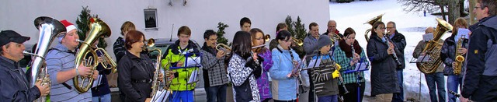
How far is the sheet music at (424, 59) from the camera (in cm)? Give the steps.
Opposite edges: (416, 59), (430, 58)
Physical size ≈ 23.9 cm
Apparent size = √((430 − 416)² + (59 − 58)²) = 14 px
Focal length ≈ 490 px
Depth = focal length × physical size / apparent size = 490 × 23.9 / 14 = 836.5 cm
